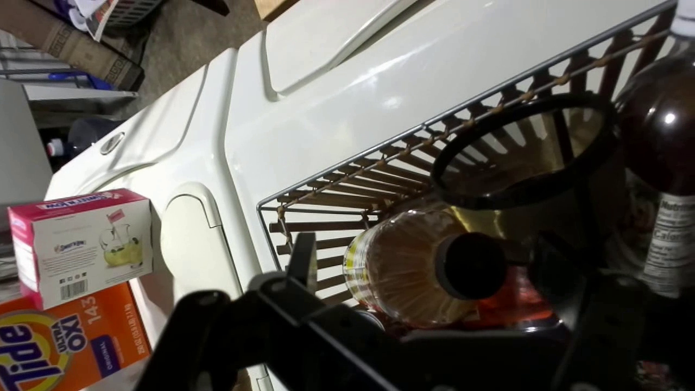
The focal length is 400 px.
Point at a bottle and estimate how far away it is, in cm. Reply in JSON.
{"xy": [423, 266], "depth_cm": 20.9}
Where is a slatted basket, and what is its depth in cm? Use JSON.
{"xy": [339, 202], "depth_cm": 35.1}
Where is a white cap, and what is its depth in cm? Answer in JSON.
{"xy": [54, 147], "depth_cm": 167.0}
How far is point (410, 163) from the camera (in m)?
0.29
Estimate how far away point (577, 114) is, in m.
0.21
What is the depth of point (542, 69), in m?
0.20
